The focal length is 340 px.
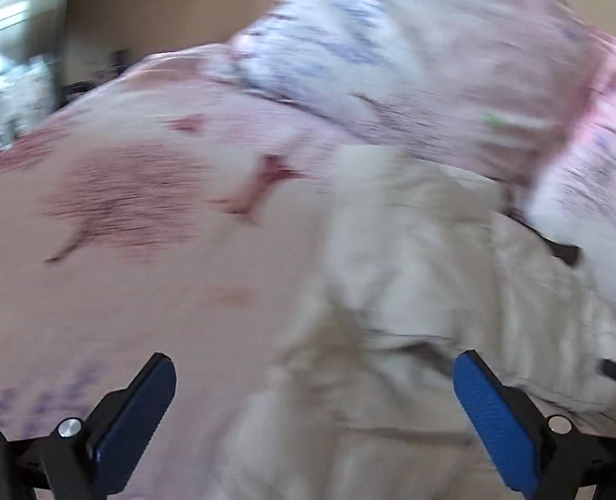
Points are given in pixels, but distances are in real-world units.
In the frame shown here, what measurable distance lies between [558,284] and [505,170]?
21.1cm

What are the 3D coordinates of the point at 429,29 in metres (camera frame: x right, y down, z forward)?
(0.139, -0.260, 0.312)

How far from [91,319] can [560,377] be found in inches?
13.59

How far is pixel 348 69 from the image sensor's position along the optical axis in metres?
0.343

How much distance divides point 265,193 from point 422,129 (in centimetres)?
21.2

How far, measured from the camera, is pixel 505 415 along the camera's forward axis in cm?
6.9

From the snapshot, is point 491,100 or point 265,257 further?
point 491,100

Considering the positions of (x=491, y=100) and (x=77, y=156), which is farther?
(x=491, y=100)

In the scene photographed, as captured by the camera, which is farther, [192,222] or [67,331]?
[192,222]

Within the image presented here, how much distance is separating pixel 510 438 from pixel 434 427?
0.113 metres

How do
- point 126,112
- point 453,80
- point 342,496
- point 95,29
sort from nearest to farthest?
point 342,496
point 126,112
point 453,80
point 95,29

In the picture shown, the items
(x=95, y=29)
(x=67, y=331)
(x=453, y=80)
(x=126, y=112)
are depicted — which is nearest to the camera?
(x=67, y=331)

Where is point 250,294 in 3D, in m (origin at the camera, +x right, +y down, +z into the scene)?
(-0.037, 0.029, 0.216)

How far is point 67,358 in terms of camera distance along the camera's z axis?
0.142 m

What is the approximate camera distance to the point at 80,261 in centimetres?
17.7

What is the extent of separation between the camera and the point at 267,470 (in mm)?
127

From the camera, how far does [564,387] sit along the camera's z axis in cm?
20.8

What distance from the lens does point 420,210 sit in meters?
0.243

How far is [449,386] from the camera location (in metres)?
0.184

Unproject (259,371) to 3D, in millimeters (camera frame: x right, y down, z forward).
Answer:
(-28, 71, 187)

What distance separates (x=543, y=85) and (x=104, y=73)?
30.26 inches

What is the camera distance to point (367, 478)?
13.6 centimetres

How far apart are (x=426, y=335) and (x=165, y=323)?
6.01 inches
